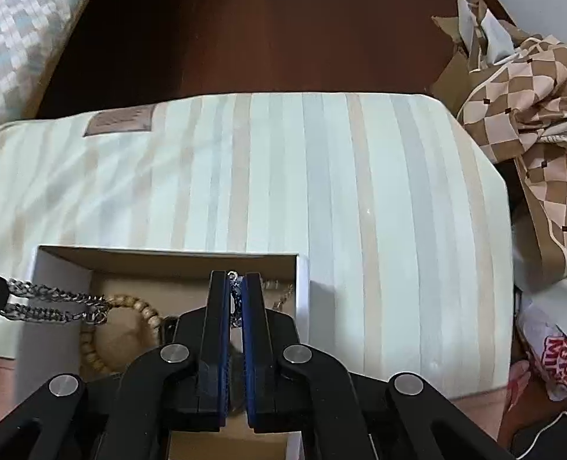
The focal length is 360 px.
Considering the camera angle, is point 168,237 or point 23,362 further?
point 168,237

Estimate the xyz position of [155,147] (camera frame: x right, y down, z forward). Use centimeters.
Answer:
(-11.1, -7.1, 29.3)

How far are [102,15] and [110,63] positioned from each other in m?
0.332

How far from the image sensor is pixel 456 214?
24.4 cm

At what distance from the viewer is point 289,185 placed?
10.69 inches

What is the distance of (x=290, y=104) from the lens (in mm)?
292

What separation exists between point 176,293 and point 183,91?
0.786 m

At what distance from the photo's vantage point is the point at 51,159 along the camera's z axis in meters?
0.304

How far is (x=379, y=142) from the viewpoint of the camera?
0.269 meters

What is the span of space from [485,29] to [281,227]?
66.3cm

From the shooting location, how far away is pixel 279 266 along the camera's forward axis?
0.205 m

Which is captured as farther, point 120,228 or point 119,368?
point 120,228

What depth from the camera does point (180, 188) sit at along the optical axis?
280 mm

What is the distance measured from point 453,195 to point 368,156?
7.3cm

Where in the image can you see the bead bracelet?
[121,331]

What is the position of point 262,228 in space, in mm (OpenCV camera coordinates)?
(-15, -1, 264)

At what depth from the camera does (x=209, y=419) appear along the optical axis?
69 millimetres

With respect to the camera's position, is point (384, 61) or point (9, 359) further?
point (384, 61)
